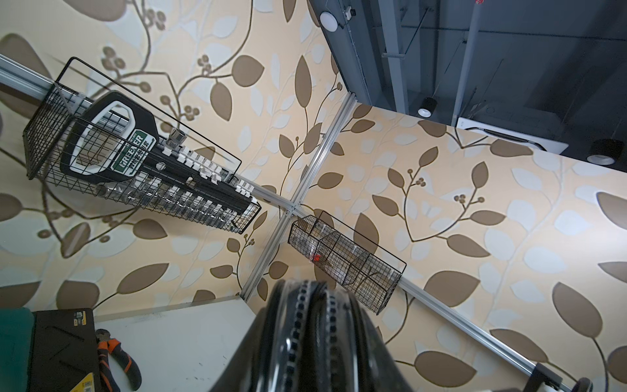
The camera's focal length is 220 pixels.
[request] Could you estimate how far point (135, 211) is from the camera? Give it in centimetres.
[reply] Looks like 50.5 centimetres.
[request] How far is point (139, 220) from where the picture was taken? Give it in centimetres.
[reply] It's 51.9 centimetres away.
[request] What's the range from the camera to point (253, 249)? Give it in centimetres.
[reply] Estimated at 88.6 centimetres.
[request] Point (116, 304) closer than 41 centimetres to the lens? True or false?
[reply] false
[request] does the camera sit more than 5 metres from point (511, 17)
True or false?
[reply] false
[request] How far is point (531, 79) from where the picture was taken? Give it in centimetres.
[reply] I'd say 252.6 centimetres.
